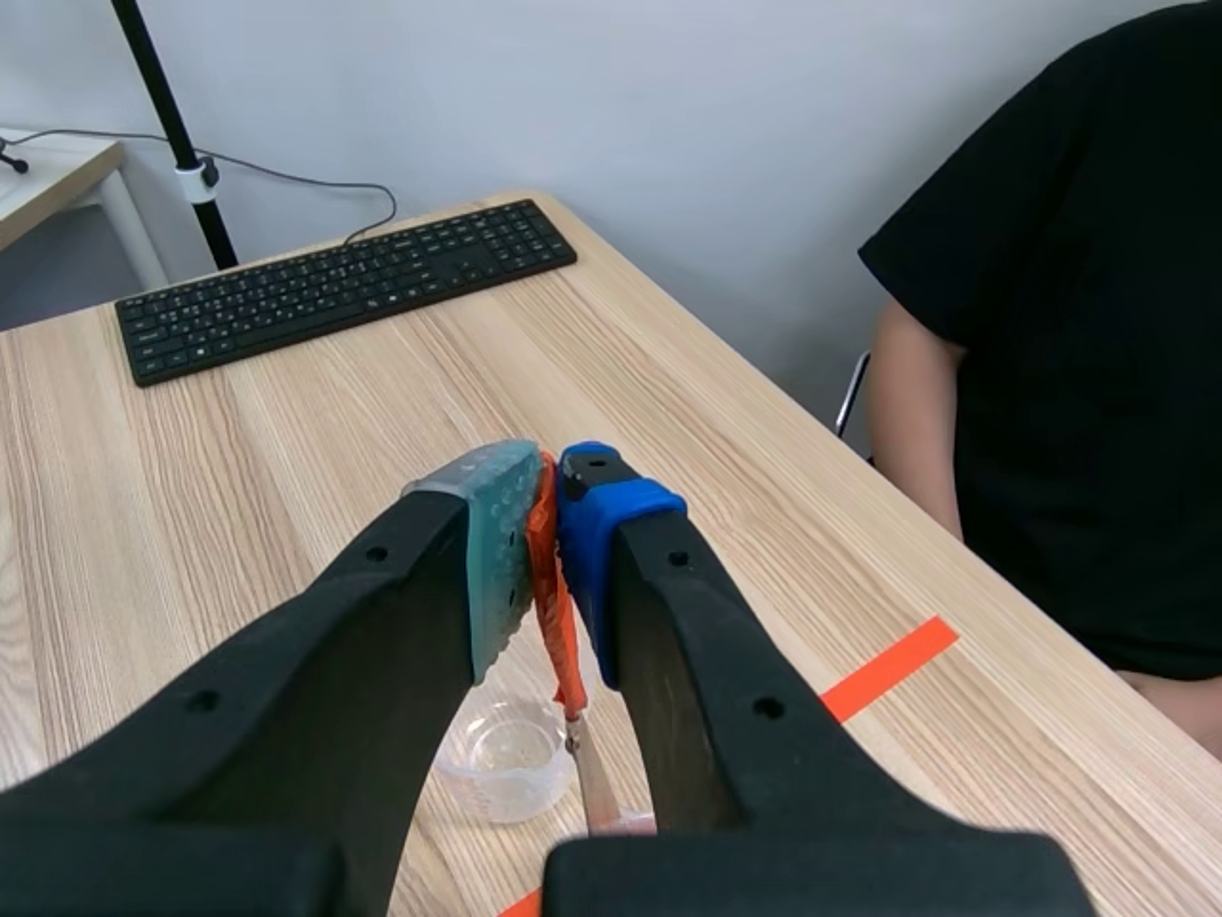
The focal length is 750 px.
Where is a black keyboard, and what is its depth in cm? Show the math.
Position in the image: (210, 323)
Edge pixels: (124, 345), (560, 236)
Size in the image = √((560 - 124)² + (345 - 236)²) = 449 px
True size ≈ 41.8 cm
Depth = focal length · true size / size in the image = 750 · 41.8 / 449 = 69.8 cm
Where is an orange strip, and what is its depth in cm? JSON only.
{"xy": [850, 696], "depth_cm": 45.9}
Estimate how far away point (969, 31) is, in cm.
70.9
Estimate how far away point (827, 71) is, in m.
0.752
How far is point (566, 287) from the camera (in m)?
0.751
